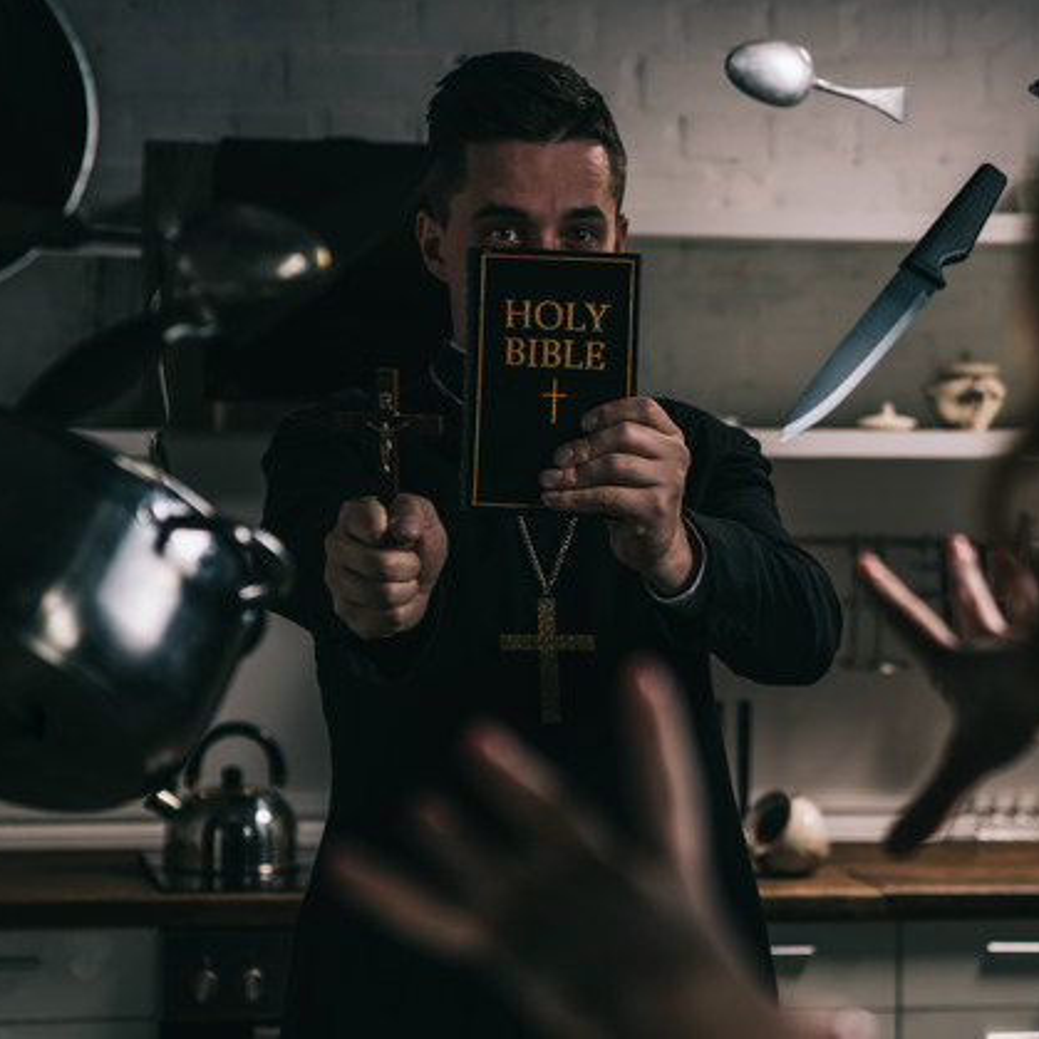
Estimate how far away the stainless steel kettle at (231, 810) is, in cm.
267.6
